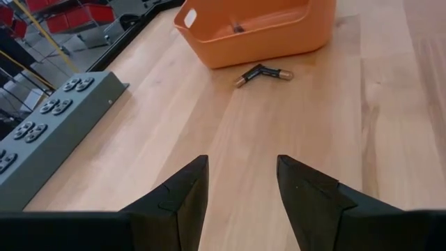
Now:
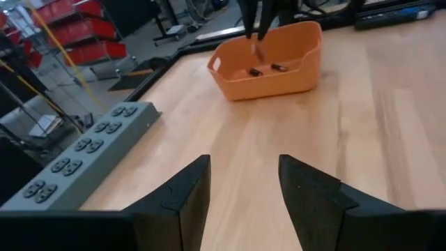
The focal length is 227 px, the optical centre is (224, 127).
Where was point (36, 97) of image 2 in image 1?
[23, 71]
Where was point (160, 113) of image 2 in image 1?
[127, 86]
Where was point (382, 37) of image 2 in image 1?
out of view
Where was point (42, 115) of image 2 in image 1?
[30, 90]
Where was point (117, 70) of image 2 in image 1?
[106, 37]
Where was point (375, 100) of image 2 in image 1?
[418, 55]
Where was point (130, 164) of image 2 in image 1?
[85, 154]
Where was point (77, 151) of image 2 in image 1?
[16, 141]
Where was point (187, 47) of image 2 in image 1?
[165, 0]
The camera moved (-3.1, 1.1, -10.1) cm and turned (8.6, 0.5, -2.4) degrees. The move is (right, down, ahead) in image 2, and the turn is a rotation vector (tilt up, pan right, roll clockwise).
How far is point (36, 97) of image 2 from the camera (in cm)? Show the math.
Match in image 1: (23, 71)
Lens distortion: small
Corrected for the turn = (23, 71) rotated by (-8.6, -0.5, 2.4) degrees = (27, 98)
Parallax in x = 27 - 36 = -9 px, too small to triangulate
Depth by eye: about 315.2 cm
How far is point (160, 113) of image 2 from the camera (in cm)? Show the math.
Match in image 1: (127, 86)
Lens distortion: small
Corrected for the turn = (127, 86) rotated by (-8.6, -0.5, 2.4) degrees = (127, 116)
Parallax in x = 127 - 160 = -33 px
Pixels from centre = 127 - 224 = -97 px
Depth = (focal length * move right - pixels from centre * move ahead) / parallax = (227 * (-3.1) - (-97) * (-10.1)) / (-33) = (-703.7 - 979.7) / (-33) = -1683.4 / (-33) = 51.0 cm
